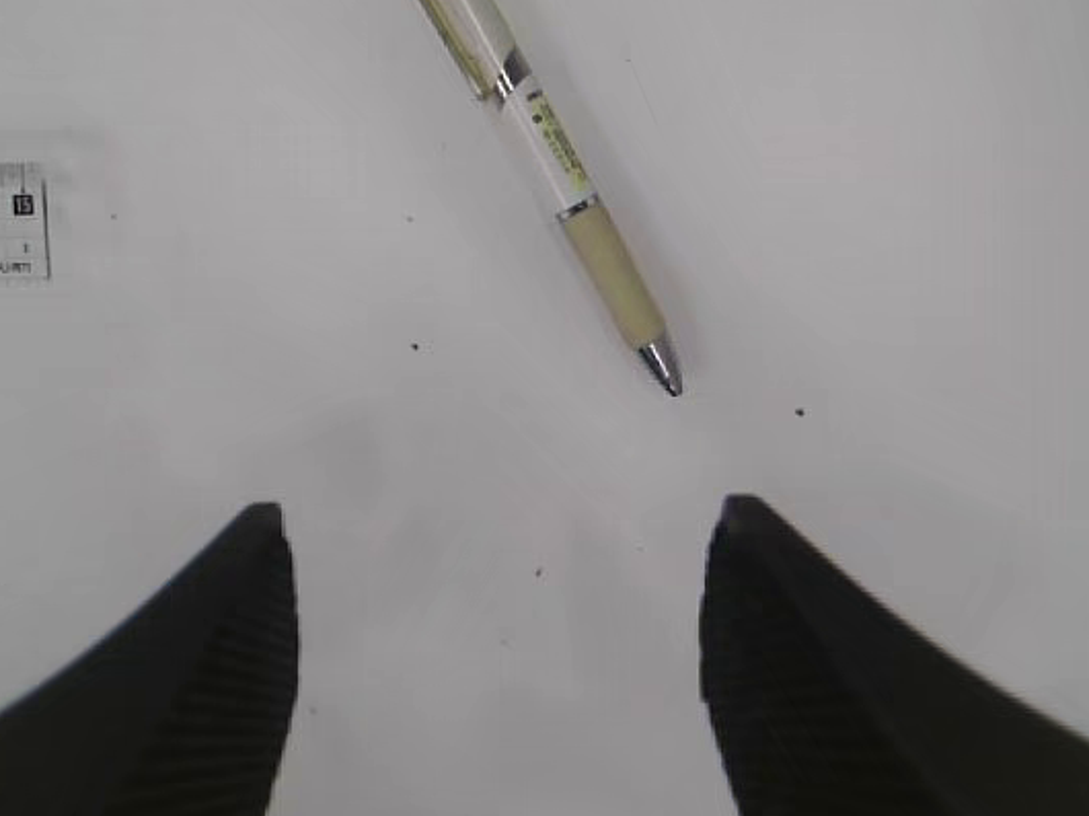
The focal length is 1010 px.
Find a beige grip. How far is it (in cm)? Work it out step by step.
Pixel: (592, 233)
Edge pixels: (581, 212), (651, 342)
Size in pixels = sqrt((651 - 581)^2 + (342 - 212)^2) = 148 px
Actual size ≈ 3.7 cm
Depth = focal length * actual size / size in pixels = 1010 * 3.7 / 148 = 25.2 cm
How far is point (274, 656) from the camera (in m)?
0.11
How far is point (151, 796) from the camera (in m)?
0.07
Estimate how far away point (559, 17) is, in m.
0.25
